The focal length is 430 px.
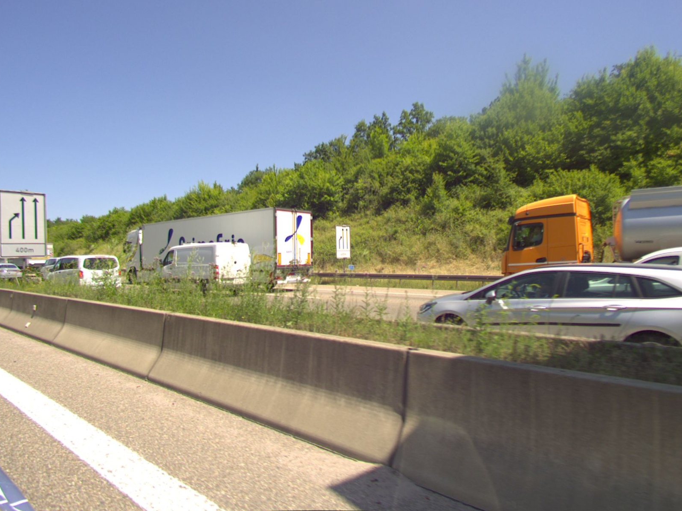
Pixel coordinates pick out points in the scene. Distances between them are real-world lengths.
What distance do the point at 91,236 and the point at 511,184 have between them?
62.6 metres

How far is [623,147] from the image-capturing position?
93.2ft

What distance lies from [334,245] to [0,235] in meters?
16.6

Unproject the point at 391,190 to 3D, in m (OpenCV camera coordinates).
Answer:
(4.37, -5.46, 37.06)

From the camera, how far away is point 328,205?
42.0 m

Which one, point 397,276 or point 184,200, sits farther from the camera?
point 184,200

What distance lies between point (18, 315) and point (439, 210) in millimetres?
27089

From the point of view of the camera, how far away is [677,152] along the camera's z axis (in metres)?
25.8

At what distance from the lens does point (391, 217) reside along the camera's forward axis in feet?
113

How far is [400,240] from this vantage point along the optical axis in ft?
101

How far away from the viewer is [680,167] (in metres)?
25.6

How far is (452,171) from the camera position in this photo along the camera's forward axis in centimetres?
3471

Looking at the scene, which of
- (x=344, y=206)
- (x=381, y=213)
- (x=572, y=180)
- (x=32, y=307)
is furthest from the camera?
(x=344, y=206)

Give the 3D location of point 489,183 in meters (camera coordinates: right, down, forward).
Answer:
(11.44, -5.42, 33.44)

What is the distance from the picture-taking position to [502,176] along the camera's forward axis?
30.1 m

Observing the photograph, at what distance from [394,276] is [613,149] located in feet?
59.9

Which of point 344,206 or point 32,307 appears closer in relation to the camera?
point 32,307

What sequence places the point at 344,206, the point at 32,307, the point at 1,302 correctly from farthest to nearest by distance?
the point at 344,206, the point at 1,302, the point at 32,307

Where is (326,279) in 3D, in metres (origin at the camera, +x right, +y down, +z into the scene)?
(-0.17, 0.29, 5.15)

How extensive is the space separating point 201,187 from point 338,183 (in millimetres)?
25189

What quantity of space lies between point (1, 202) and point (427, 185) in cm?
2926

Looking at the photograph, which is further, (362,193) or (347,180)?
(347,180)

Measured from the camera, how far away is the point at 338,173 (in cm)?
4600
